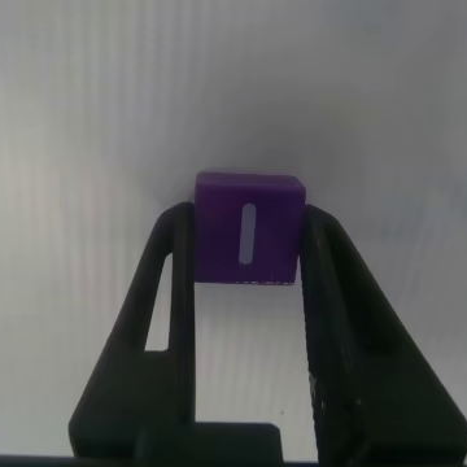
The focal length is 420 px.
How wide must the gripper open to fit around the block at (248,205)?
2.9 cm
